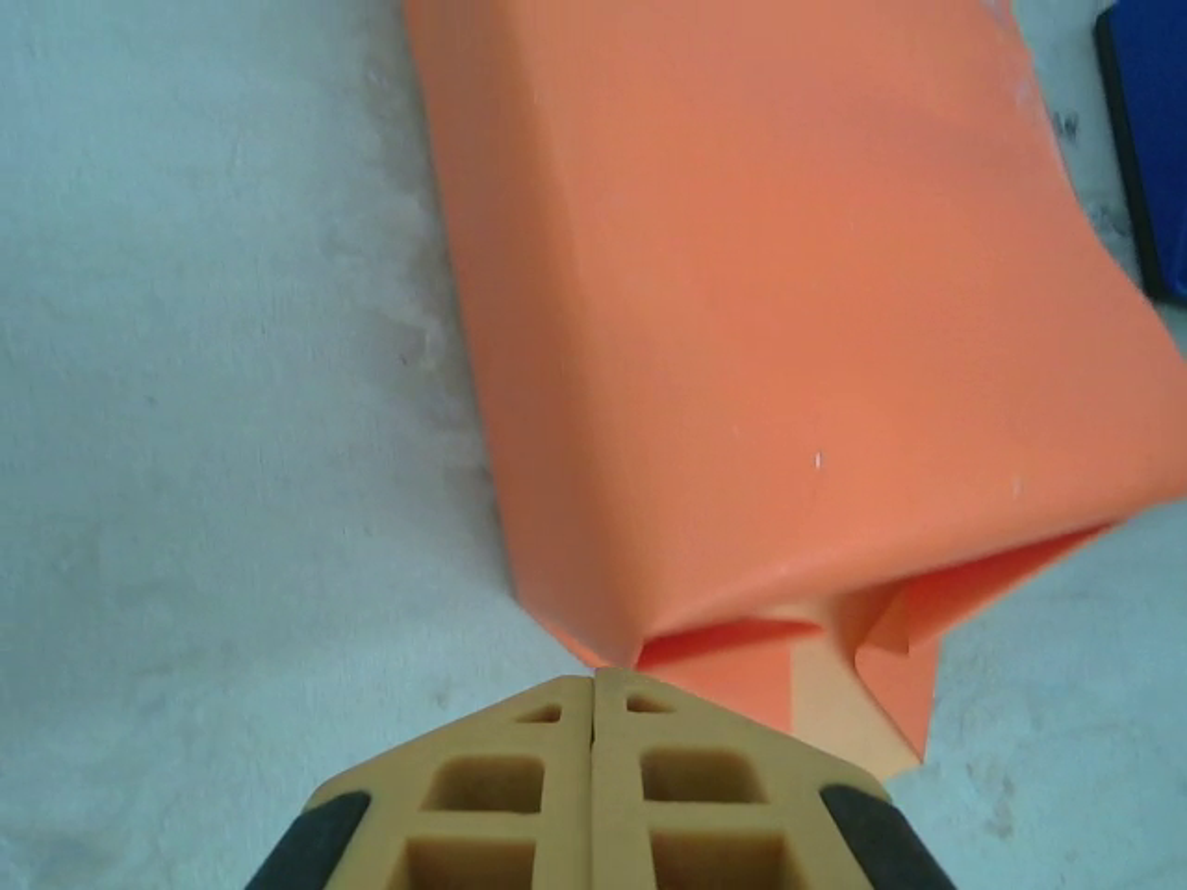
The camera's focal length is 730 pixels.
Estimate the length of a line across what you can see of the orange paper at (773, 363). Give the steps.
Actual size ≈ 16.2 cm
Opposite edges: (484, 418), (1140, 295)
Apparent size = √((1140 − 484)² + (418 − 295)²) = 667 px
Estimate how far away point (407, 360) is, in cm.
18.3
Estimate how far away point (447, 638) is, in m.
0.171
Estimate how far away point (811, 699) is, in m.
0.203
